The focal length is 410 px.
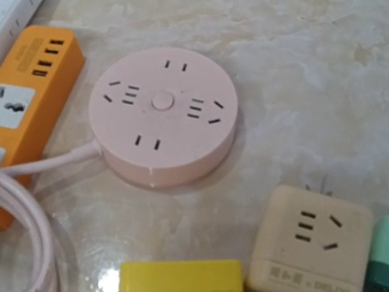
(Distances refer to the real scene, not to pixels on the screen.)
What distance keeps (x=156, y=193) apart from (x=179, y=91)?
70mm

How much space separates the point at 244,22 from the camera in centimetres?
34.8

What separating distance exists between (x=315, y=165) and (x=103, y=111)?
149 millimetres

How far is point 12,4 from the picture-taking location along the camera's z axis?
30.6 cm

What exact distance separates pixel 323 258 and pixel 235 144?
0.117 metres

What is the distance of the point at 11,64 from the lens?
291mm

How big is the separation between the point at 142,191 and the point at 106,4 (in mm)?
193

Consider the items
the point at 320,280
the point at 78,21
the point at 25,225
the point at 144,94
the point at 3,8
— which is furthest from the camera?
the point at 78,21

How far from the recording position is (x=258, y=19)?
13.77 inches

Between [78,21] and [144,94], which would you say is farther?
[78,21]

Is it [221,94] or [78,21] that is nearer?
[221,94]

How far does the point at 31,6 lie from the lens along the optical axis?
0.328 meters

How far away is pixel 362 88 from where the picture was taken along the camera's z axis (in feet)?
1.017

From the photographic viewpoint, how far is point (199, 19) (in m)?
0.351

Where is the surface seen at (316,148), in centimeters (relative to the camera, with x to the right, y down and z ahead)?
(8.7, 0.2, 28.5)

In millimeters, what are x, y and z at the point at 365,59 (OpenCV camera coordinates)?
(143, -71, 324)

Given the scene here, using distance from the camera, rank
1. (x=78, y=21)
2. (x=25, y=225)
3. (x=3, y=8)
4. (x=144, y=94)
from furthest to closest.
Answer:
(x=78, y=21) > (x=3, y=8) > (x=144, y=94) > (x=25, y=225)

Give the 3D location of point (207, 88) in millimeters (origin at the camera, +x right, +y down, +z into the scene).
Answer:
(9, -39, 277)

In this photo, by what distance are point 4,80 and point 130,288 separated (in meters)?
0.186

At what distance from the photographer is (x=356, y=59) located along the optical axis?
12.77 inches

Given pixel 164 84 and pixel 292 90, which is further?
pixel 292 90

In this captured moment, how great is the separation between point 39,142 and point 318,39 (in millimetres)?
240

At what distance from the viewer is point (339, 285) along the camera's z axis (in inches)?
7.25
